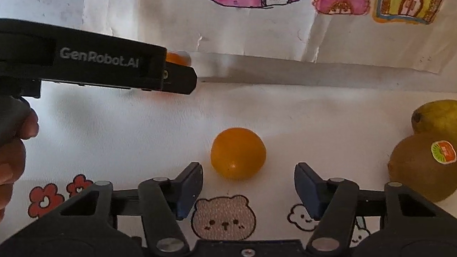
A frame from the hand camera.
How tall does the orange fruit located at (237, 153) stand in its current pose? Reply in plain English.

As it sits, the orange fruit located at (237, 153) is 28 millimetres tall.

